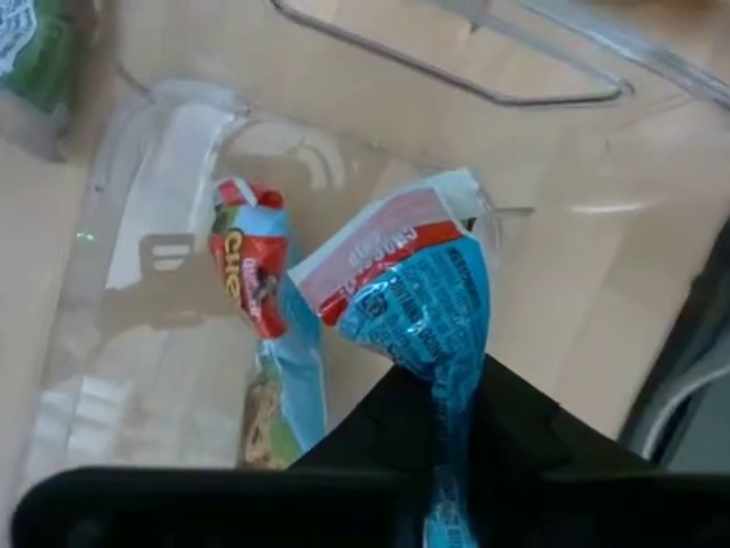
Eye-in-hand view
| the point at [482, 282] distance to camera (cm) | 8.5 |
| range to the red-orange wrapped bar at [250, 274] (cm) | 13.3 |
| range offset the point at [274, 265] behind the shiny bright blue wrapped bar at [409, 297] (cm) | 5.3 |
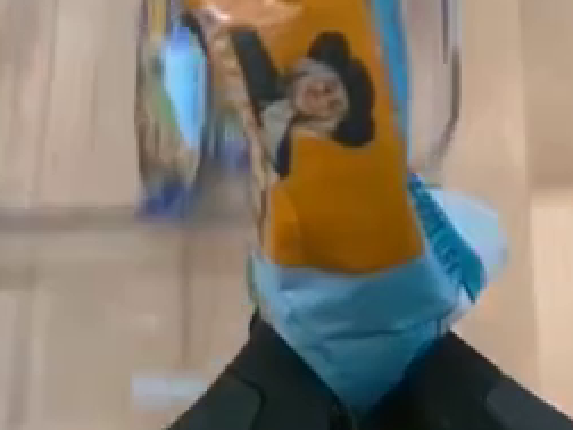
| the granola bar at [308, 114] distance to camera (cm) | 6.8 |
| range to the point at [23, 224] (cm) | 37.5 |
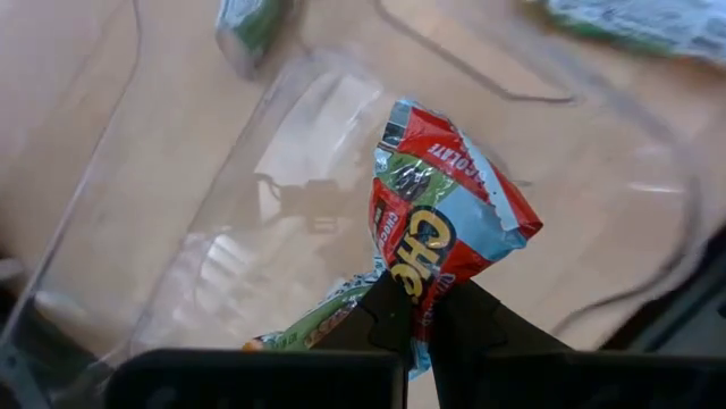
| the point at [94, 241] distance to camera (cm) | 21.3 |
| range to the red-and-blue bar wrapper at [442, 233] (cm) | 8.0 |
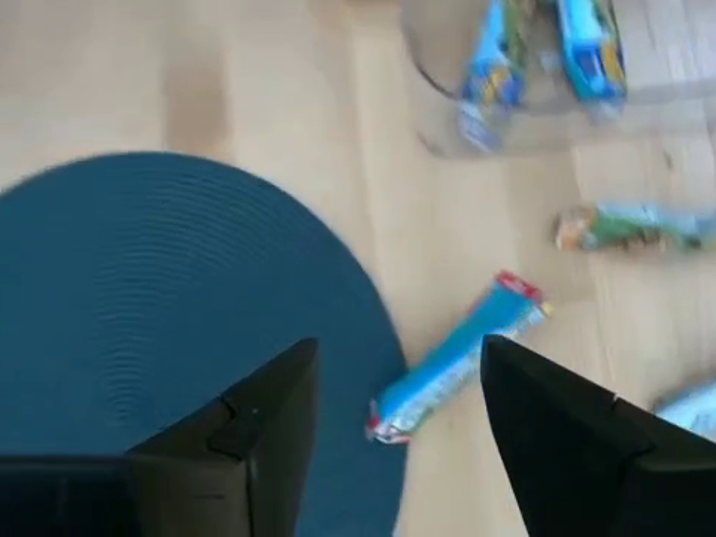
| the blue bar at [457, 358] distance to camera (cm) | 28.6 |
| range to the point at [266, 297] (cm) | 32.6 |
